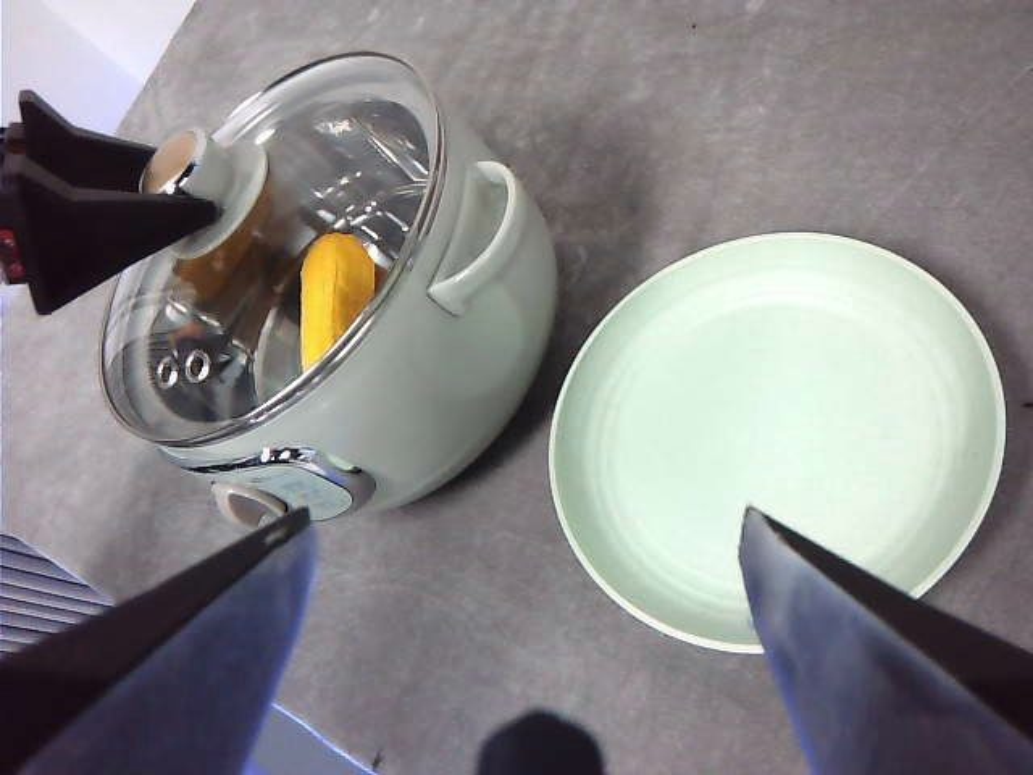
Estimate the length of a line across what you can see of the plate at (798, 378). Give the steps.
True size ≈ 19.8 cm
Opposite edges: (558, 513), (991, 357)
Size in the image = sqrt((991 - 558)^2 + (513 - 357)^2) = 460 px
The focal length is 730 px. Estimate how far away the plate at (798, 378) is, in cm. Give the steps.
Distance = focal length * true size / size in the image = 730 * 19.8 / 460 = 31.4 cm
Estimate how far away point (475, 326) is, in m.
0.358
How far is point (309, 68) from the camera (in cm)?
43.4
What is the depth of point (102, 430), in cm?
66.2
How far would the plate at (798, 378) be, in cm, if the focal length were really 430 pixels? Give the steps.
Distance = focal length * true size / size in the image = 430 * 19.8 / 460 = 18.5 cm
